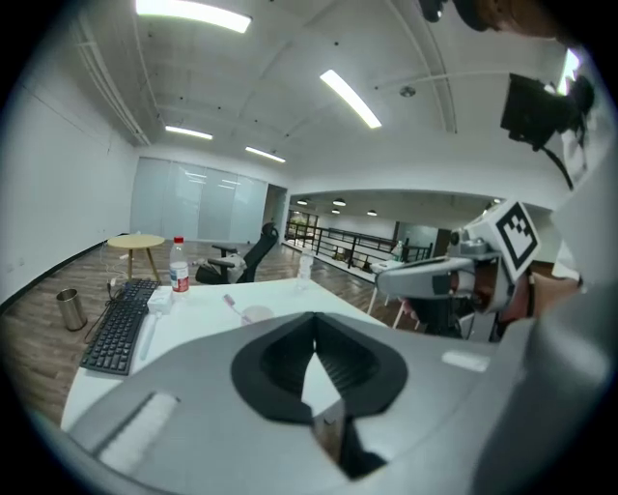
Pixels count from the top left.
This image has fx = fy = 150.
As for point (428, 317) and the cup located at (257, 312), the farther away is the cup located at (257, 312).
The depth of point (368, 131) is 9.6 ft.
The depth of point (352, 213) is 17.1 ft.
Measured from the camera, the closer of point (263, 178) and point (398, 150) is point (398, 150).
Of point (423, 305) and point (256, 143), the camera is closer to point (423, 305).
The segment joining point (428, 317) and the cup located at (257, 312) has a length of 1.2 ft.
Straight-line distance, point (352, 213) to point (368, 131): 9.2 ft.
